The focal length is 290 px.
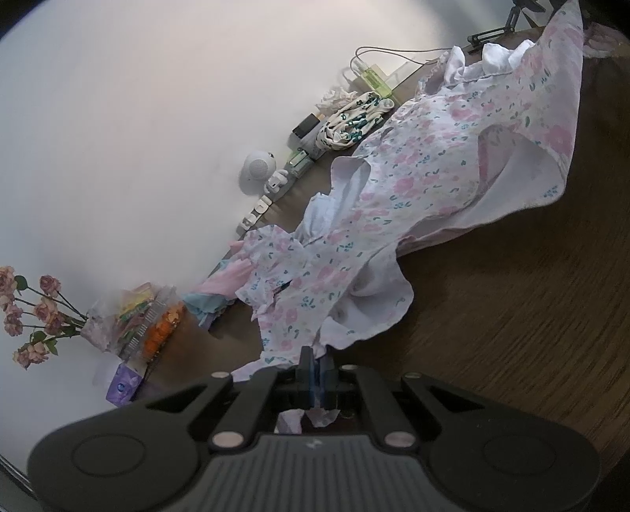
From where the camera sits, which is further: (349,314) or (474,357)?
(349,314)

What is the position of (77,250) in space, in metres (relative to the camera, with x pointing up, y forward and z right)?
(0.111, 0.687, -0.744)

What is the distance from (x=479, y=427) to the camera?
0.059m

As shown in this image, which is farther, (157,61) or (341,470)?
(157,61)

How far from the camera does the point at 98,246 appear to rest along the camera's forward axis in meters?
0.701

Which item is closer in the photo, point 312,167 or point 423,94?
point 423,94

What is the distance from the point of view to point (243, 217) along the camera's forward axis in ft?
2.505

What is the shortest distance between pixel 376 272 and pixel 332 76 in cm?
72.7

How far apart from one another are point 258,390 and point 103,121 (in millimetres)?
889

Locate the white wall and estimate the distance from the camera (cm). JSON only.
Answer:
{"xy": [138, 117], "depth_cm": 58.2}

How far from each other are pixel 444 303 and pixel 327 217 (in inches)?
7.86

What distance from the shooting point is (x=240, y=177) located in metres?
0.713

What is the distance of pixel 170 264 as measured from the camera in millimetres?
776

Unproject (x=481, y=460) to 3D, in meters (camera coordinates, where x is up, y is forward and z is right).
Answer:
(-0.038, 0.048, 0.036)

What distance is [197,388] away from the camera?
0.272ft

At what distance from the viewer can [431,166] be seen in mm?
221

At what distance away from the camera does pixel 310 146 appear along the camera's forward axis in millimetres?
643
